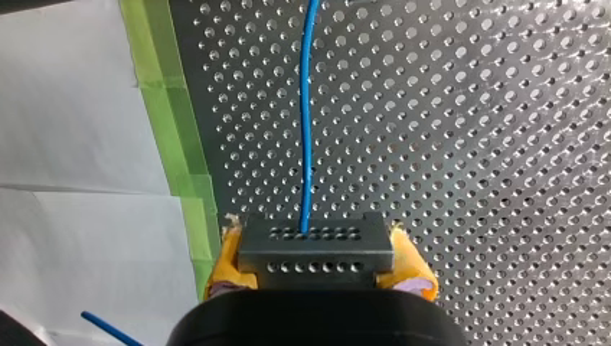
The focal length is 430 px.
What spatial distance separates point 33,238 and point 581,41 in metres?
0.640

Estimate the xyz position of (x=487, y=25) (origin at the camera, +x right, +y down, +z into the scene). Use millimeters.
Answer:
(146, -130, 354)

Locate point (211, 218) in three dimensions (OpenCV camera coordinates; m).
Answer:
(-0.108, 0.037, 0.485)

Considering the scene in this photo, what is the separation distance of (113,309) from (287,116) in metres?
0.383

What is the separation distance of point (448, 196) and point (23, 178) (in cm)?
49.5

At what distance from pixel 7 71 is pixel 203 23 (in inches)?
9.26

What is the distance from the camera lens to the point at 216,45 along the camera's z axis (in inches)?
15.91

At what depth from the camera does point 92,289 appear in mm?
589

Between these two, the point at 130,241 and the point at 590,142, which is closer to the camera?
the point at 590,142

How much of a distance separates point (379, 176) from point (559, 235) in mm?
178

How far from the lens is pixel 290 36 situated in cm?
38.8

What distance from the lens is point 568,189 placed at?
0.397m

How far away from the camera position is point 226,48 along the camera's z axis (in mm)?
404

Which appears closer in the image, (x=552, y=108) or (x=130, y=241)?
(x=552, y=108)

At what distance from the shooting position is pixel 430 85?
0.381m

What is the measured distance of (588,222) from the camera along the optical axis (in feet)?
1.320

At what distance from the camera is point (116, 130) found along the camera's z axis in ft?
1.525

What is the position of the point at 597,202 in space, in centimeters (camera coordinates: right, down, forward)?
(26.3, 1.6, 39.5)

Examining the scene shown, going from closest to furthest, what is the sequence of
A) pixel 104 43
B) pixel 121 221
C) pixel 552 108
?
pixel 552 108
pixel 104 43
pixel 121 221

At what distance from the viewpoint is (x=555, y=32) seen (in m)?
0.346

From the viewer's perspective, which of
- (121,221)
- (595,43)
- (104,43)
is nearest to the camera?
(595,43)

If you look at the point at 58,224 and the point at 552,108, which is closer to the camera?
the point at 552,108

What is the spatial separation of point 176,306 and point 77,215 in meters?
0.165
